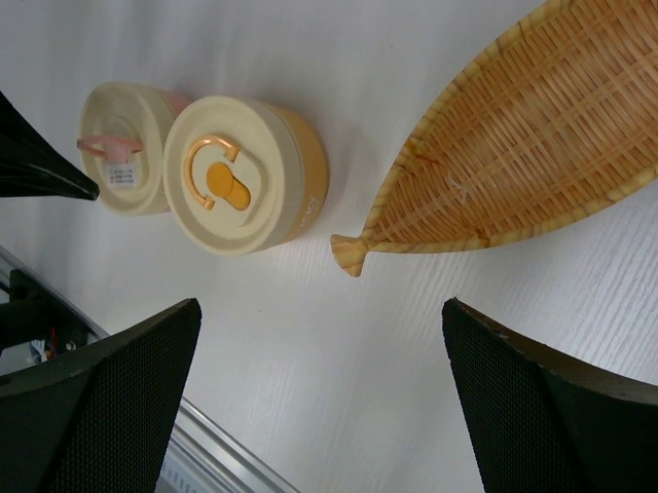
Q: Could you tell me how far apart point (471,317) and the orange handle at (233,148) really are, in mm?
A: 213 mm
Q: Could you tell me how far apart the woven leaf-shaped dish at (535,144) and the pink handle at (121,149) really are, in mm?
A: 323 mm
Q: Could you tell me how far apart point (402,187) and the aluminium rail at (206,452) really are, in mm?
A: 385 mm
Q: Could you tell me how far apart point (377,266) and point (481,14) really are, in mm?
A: 180 mm
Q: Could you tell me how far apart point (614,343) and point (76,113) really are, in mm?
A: 581 mm
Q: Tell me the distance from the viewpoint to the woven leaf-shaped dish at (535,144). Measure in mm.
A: 239 mm
